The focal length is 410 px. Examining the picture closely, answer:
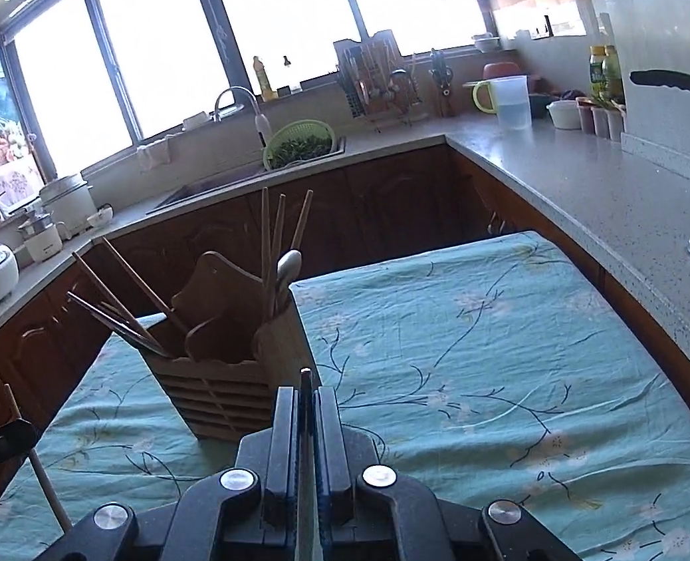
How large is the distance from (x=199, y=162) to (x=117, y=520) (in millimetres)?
1956

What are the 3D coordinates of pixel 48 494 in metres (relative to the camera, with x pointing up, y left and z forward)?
(-0.127, 0.172, 0.170)

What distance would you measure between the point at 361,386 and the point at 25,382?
1.14 meters

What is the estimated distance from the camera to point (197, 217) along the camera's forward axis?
4.519ft

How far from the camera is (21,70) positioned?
163.1cm

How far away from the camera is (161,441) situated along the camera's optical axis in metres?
0.40

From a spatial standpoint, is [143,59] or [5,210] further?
[143,59]

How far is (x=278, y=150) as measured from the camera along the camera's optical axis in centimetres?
154.8

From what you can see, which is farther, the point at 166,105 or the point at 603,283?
the point at 166,105

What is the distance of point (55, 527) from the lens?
29.3 cm

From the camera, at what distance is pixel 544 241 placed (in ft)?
1.89

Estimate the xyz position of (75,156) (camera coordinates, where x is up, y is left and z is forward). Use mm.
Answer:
(746, 1544, 1928)

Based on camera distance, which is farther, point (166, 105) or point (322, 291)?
point (166, 105)

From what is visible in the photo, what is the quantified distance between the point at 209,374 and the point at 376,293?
29.9cm

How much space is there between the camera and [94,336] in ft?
4.35

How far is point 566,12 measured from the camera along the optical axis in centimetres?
100.7

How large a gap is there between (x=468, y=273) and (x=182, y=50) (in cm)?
191.0
